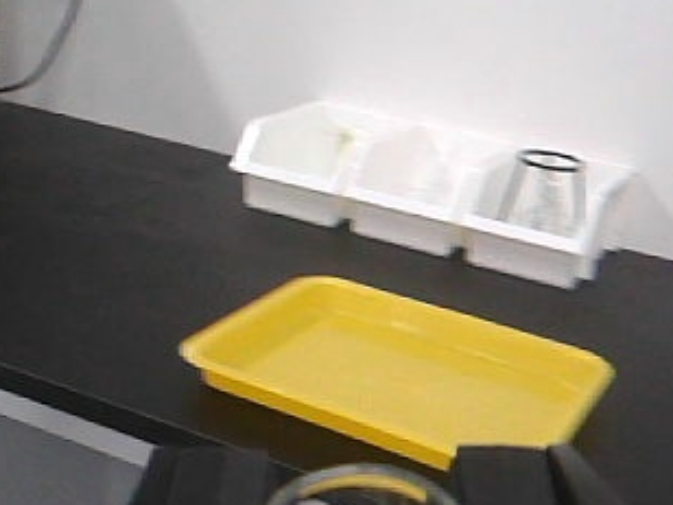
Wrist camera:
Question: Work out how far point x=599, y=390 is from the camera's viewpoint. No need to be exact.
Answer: 1024 mm

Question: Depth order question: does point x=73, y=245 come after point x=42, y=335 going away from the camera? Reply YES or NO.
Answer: YES

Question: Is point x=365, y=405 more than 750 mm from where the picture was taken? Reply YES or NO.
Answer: YES

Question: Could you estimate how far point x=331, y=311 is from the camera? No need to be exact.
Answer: 1126 mm

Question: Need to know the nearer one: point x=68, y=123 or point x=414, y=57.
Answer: point x=414, y=57

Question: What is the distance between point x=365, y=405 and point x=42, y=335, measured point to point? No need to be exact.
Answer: 313 mm

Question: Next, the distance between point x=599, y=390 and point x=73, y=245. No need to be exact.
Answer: 610 mm

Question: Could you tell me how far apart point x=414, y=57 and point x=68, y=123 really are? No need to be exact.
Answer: 606 mm

